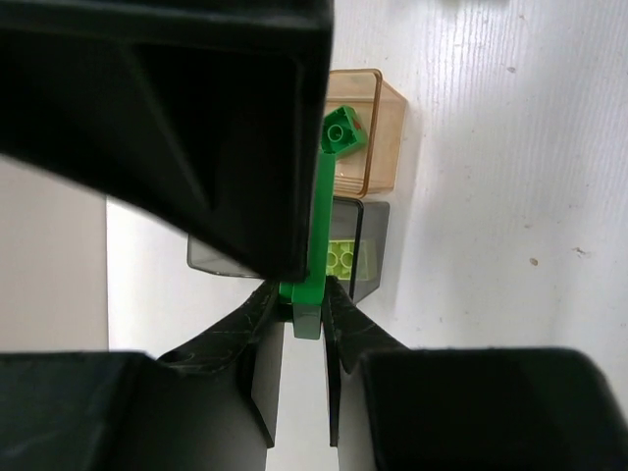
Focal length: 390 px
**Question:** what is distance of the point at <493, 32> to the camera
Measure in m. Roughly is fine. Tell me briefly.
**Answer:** In camera coordinates, the point at <493, 32> has a depth of 0.26 m.

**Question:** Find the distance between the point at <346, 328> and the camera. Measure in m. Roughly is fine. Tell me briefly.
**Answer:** The camera is separated from the point at <346, 328> by 0.09 m.

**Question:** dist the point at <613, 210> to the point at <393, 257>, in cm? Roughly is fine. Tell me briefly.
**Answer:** From the point at <613, 210> to the point at <393, 257> it is 15 cm.

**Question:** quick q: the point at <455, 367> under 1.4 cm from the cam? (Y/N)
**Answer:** N

